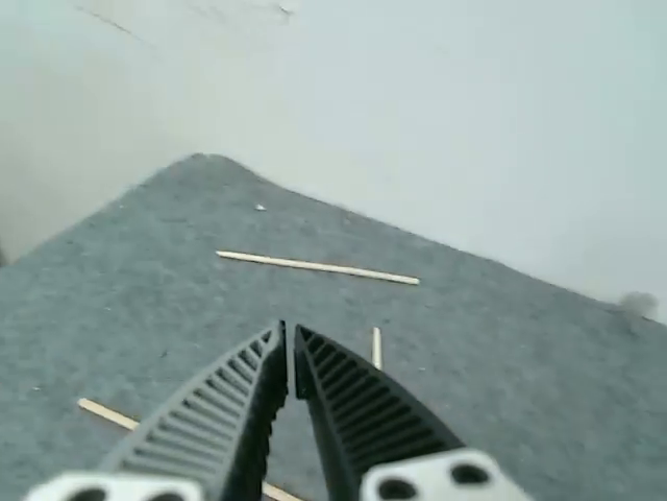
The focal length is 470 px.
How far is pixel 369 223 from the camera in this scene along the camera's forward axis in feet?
1.55

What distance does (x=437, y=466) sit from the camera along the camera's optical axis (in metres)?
0.07

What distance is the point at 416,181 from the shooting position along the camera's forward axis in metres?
0.44

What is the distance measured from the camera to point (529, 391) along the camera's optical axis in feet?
1.12

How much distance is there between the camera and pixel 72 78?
0.59 meters

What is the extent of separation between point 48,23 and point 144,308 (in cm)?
40.5

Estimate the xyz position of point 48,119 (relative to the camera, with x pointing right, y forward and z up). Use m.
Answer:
(-0.401, 0.668, 0.187)

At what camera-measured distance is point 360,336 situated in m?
0.37

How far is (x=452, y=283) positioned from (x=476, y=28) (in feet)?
0.67

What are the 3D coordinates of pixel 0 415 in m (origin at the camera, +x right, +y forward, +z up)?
(-0.216, 0.305, -0.106)

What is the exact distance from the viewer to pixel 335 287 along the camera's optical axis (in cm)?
40.6

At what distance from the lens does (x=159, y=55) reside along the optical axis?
0.50 m

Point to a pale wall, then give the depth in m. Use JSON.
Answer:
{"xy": [417, 125], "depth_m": 0.407}

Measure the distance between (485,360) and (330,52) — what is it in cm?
28.2

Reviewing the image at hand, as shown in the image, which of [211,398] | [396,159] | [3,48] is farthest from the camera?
[3,48]

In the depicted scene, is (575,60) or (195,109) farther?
(195,109)

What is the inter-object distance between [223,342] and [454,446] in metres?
0.30

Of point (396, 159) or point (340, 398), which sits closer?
point (340, 398)
